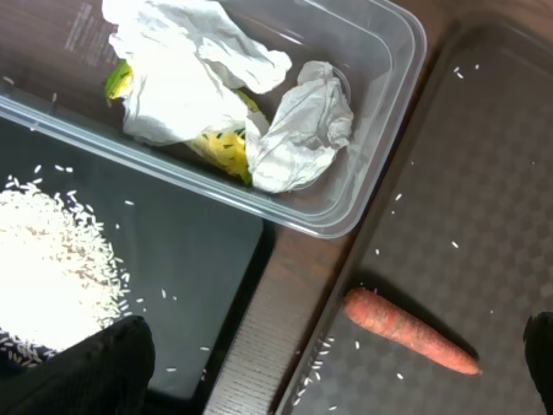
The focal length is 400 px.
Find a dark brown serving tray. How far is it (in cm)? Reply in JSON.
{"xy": [547, 211], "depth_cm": 33.8}
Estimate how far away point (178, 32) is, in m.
0.247
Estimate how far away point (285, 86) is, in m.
0.295
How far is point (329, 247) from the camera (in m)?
0.313
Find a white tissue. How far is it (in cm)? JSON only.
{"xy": [291, 155], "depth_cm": 26.0}
